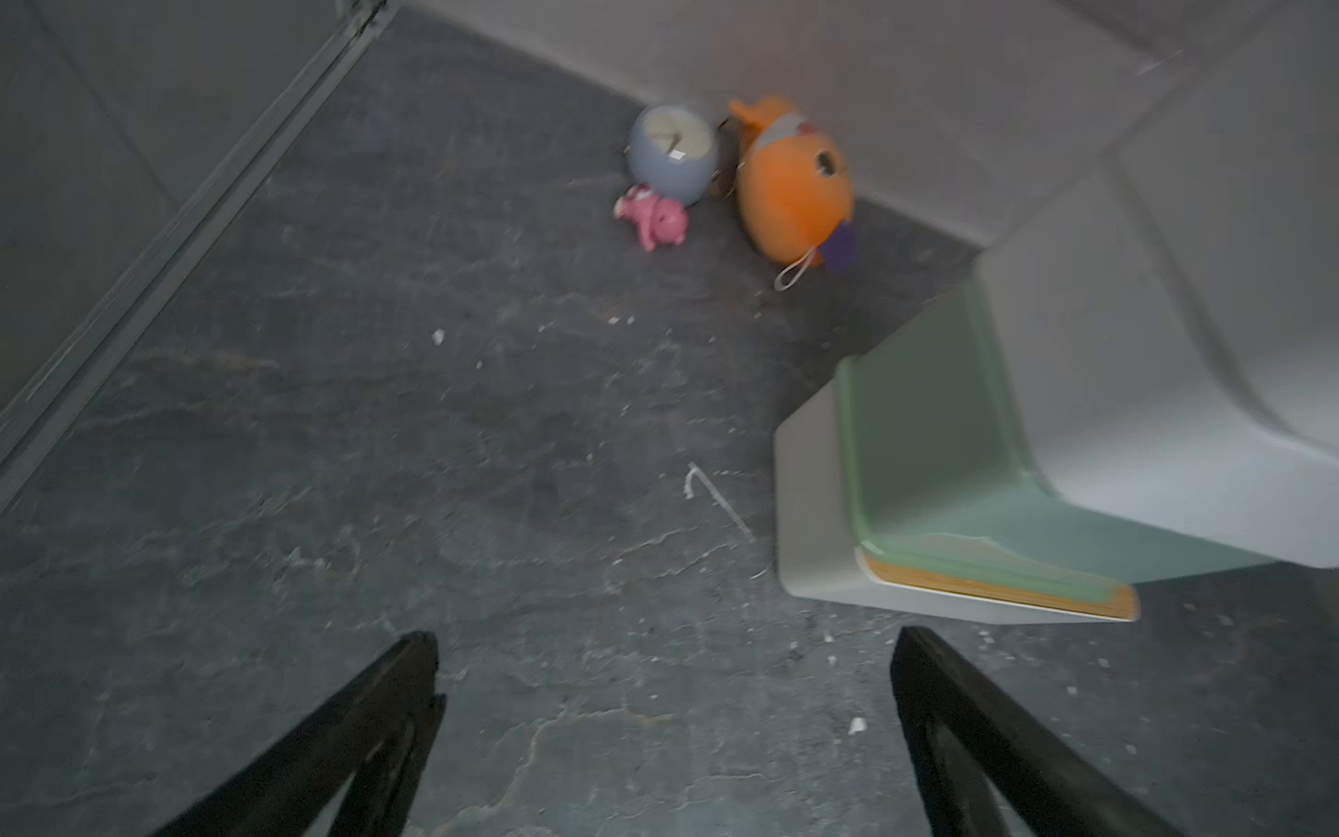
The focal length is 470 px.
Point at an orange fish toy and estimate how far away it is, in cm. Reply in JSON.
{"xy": [792, 181], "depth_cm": 38.7}
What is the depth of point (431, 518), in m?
0.285
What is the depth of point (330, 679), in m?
0.242
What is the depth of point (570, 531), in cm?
30.7
